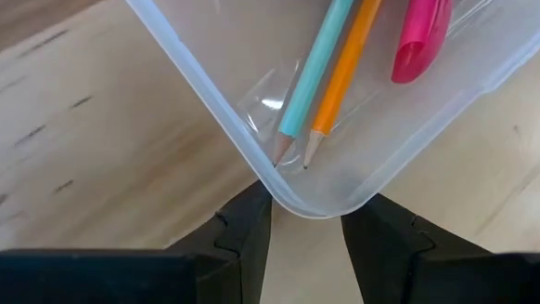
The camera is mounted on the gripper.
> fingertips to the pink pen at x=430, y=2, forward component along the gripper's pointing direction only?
2.9 cm
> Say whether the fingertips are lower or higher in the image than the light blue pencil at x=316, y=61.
lower
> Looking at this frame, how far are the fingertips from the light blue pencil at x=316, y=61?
5.0 cm
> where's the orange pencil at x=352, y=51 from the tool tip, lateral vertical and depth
right 1.7 cm, up 4.7 cm, forward 2.9 cm
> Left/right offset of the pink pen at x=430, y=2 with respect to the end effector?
right 4.7 cm
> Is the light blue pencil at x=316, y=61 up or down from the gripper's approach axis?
up
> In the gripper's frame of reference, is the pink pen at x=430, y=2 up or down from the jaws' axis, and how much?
up 6.6 cm
